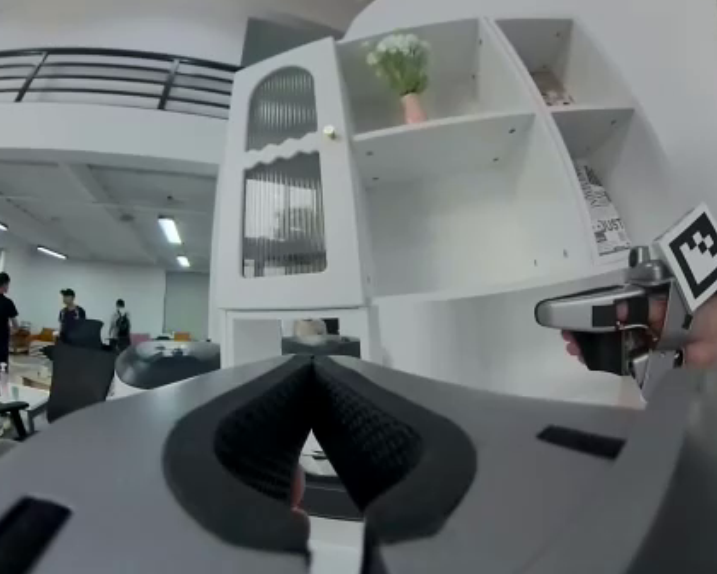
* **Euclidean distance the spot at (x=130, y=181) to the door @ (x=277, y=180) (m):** 2.70
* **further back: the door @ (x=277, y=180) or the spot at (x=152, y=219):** spot at (x=152, y=219)
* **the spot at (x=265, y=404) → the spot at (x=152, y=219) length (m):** 3.66
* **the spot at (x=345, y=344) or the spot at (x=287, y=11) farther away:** spot at (x=287, y=11)
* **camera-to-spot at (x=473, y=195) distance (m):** 0.64
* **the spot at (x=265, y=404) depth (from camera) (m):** 0.08
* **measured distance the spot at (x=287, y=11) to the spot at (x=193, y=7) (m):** 1.25
